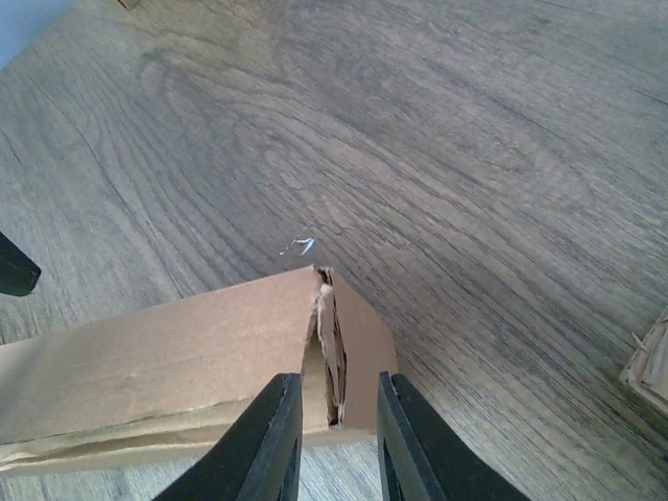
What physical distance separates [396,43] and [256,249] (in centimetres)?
17.7

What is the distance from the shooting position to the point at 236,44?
353 mm

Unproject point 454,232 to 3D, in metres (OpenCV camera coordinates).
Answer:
(0.066, -0.010, 0.220)

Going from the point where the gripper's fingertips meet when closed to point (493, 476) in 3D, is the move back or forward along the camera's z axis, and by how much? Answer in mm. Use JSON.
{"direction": "back", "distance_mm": 41}

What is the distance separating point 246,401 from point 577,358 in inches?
5.91

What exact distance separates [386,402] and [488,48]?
0.26 m

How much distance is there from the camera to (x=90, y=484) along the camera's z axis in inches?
9.35

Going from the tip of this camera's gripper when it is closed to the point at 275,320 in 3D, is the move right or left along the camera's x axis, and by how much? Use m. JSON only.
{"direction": "left", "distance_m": 0.018}

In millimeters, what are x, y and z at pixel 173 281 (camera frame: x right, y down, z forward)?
(-107, 21, 274)

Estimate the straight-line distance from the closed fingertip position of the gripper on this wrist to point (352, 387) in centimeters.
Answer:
2.4

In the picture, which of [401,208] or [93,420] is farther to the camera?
[401,208]

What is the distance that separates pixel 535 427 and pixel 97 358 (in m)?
0.18

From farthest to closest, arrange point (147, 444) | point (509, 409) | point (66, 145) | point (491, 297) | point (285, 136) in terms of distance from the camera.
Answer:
point (66, 145) > point (285, 136) > point (491, 297) > point (509, 409) > point (147, 444)

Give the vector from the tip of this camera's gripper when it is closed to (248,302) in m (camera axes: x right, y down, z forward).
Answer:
(-0.028, -0.018, 0.035)

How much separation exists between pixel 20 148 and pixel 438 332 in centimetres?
45.1

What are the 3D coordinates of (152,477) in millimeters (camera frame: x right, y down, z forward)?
(-100, 127, 226)

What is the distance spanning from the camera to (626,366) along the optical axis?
171mm

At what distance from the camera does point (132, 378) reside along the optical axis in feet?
0.41

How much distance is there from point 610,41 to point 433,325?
7.63 inches

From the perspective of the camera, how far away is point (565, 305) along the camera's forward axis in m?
0.19

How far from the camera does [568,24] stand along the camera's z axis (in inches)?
9.67

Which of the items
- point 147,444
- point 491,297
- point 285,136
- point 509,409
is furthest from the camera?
point 285,136

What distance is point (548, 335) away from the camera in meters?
0.19

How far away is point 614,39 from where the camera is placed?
0.759ft

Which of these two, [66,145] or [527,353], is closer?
[527,353]

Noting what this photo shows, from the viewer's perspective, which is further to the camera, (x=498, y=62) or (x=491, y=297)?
(x=498, y=62)

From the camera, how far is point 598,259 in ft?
0.62
